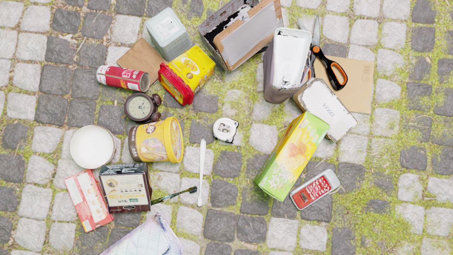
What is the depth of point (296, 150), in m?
0.772
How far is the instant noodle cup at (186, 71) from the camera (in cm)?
84.9
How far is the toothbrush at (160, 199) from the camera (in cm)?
86.4
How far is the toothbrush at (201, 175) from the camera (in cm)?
87.1
